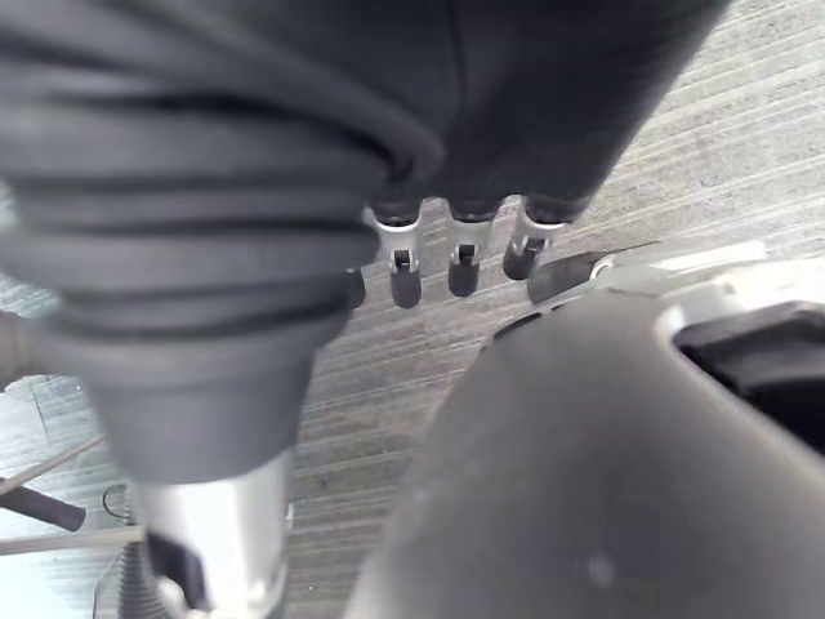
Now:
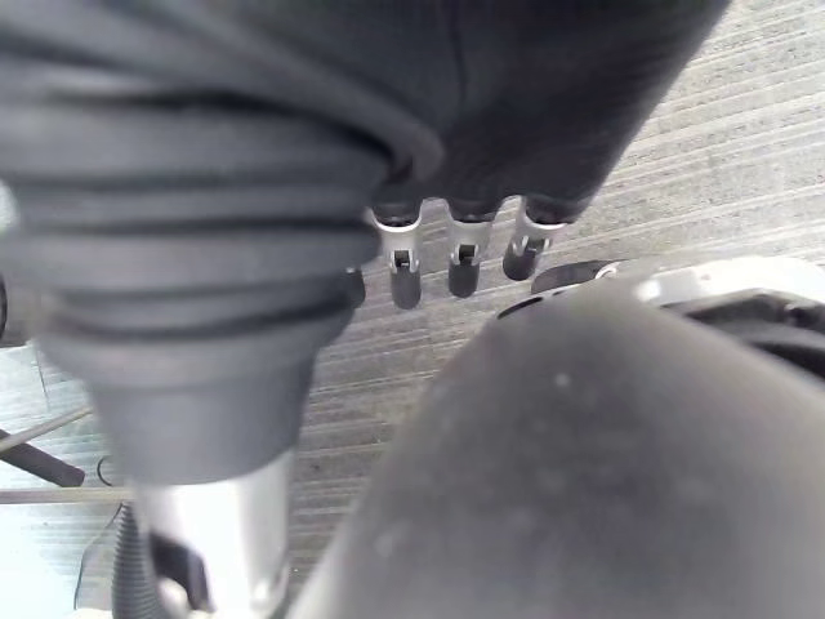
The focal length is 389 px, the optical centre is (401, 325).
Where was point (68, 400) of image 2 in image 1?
[70, 433]
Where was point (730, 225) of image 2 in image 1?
[723, 206]
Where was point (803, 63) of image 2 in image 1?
[785, 37]
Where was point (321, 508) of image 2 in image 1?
[332, 524]
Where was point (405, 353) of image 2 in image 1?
[404, 361]
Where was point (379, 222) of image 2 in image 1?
on the gripper
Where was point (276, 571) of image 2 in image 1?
on the gripper
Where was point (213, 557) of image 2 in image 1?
moved
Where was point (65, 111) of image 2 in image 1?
on the gripper
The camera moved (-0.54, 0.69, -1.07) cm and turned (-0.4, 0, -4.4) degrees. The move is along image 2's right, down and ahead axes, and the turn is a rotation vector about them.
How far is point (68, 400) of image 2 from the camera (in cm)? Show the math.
Same point in image 1: (70, 433)
Lens distortion: small
Corrected for the turn = (70, 433) rotated by (0.4, 0, 4.4) degrees = (63, 404)
Shift in x = 63 - 68 = -5 px, too small to triangulate
Estimated depth ≈ 82.3 cm
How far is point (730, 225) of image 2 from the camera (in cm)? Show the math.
Same point in image 1: (723, 206)
Lens distortion: small
Corrected for the turn = (723, 206) rotated by (0.4, 0, 4.4) degrees = (732, 228)
Shift in y = 228 - 225 = 3 px, too small to triangulate
Estimated depth ≈ 49.1 cm
